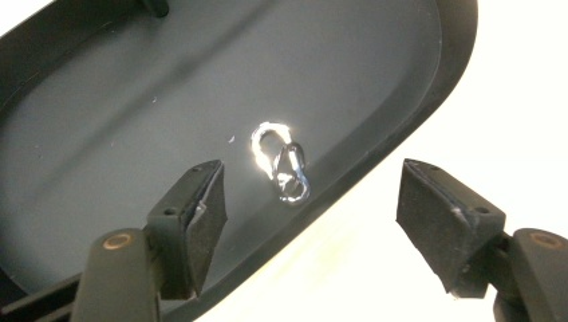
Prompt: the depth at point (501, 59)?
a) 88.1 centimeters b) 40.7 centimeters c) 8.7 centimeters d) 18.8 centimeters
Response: d)

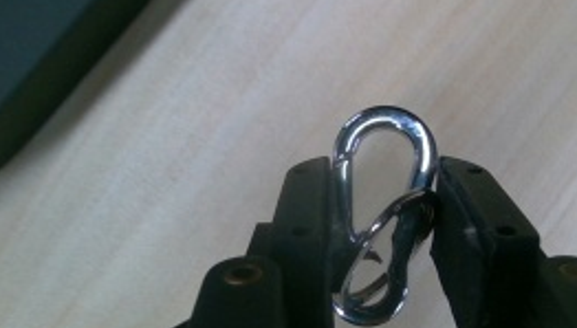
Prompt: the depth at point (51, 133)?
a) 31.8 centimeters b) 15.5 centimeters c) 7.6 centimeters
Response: b)

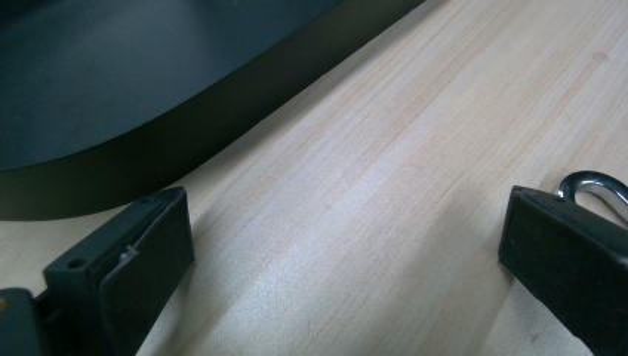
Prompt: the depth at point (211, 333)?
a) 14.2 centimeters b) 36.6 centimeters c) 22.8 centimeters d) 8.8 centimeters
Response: d)

